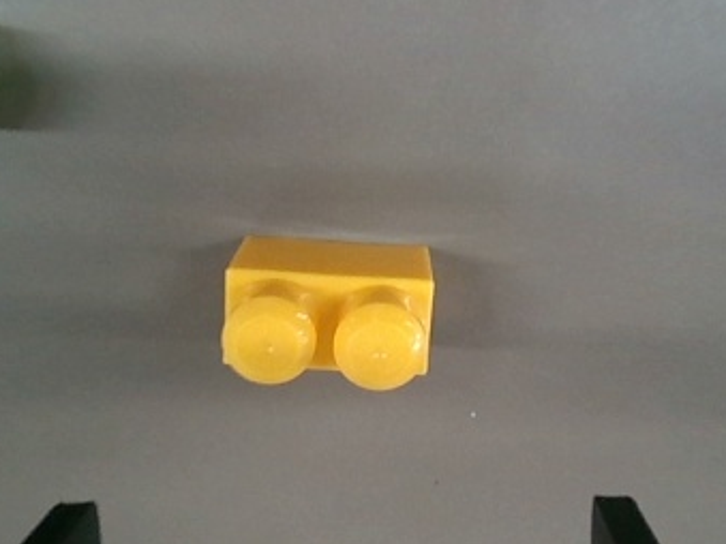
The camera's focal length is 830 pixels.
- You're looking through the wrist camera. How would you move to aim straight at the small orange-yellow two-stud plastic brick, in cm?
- left: 1.4 centimetres; up: 2.3 centimetres
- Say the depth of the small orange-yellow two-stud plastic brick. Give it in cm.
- 25.1 centimetres
